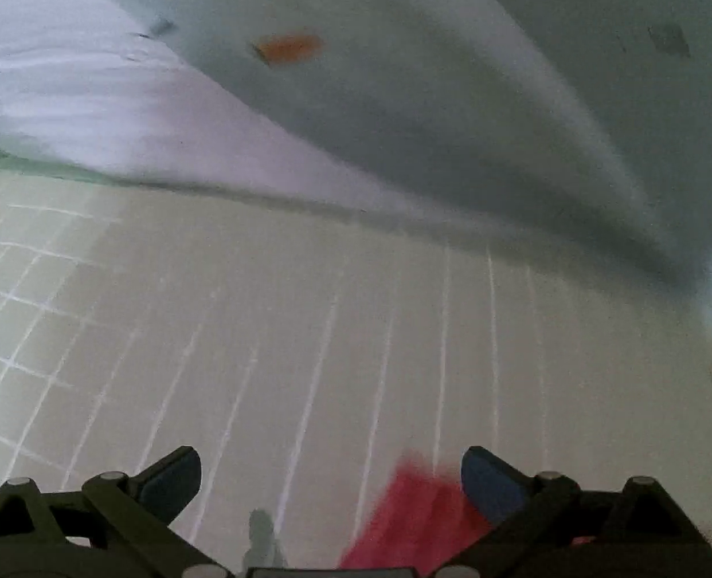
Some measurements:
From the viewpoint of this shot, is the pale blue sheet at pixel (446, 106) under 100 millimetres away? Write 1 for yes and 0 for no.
0
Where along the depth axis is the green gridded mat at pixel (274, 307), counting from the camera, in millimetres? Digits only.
267
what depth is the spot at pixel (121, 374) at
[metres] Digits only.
0.215
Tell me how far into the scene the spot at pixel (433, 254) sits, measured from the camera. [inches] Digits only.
12.9
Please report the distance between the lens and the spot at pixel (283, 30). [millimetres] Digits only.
272
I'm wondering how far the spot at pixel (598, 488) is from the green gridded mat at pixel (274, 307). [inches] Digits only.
9.8
